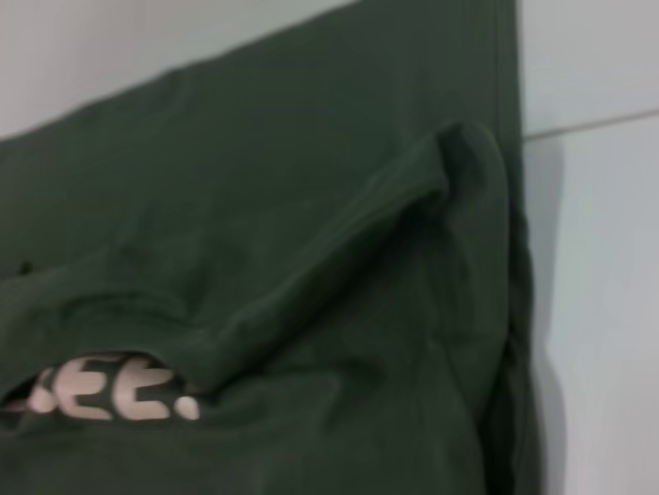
Operator: does the spot at (158,172) sit further than 30 cm away from the lens
Robot: Yes
Operator: I'd like to know the distance between the spot at (158,172) and the spot at (266,216). (in centimetres)
Robot: 12.5
Operator: What depth would a depth sensor at the camera report for the spot at (596,408) in centimetres?
Robot: 24.9
